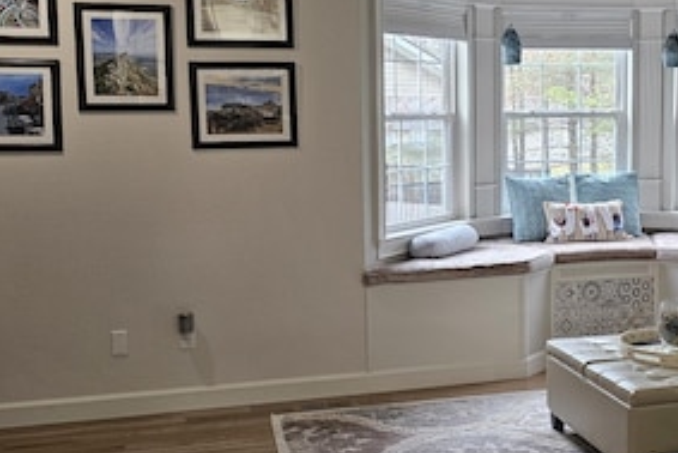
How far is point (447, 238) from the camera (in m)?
5.582
